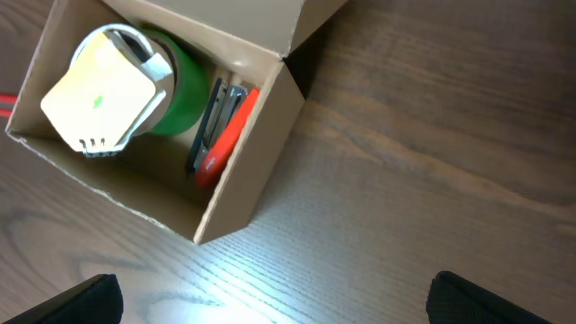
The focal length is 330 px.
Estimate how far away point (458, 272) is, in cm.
26.5
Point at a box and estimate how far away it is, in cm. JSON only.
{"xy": [240, 33], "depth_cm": 20.8}
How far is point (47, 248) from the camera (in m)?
0.367
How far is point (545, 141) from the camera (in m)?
0.253
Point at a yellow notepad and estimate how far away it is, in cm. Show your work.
Position in the image: (93, 103)
Endpoints: (64, 140), (129, 62)
Size in the image = sqrt((129 - 64)**2 + (140 - 62)**2) = 102 px
True size ~ 7.4 cm
Distance from the camera = focal length * true size / size in the image = 330 * 7.4 / 102 = 23.9 cm
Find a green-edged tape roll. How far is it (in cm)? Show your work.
Position in the image: (187, 106)
Endpoints: (174, 42), (182, 132)
Size in the image = sqrt((182 - 174)**2 + (132 - 42)**2) = 90 px
True size ~ 8.1 cm
Distance from the camera = focal length * true size / size in the image = 330 * 8.1 / 90 = 29.7 cm
